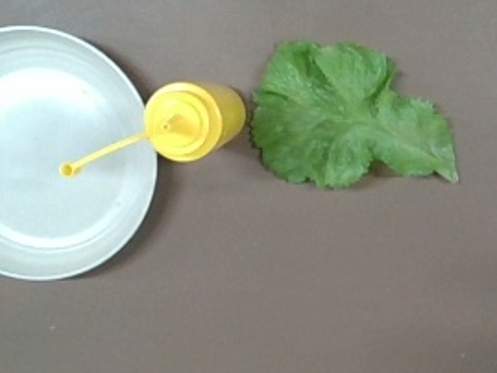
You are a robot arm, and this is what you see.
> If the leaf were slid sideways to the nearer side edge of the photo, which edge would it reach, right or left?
right
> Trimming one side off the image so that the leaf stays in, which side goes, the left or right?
left
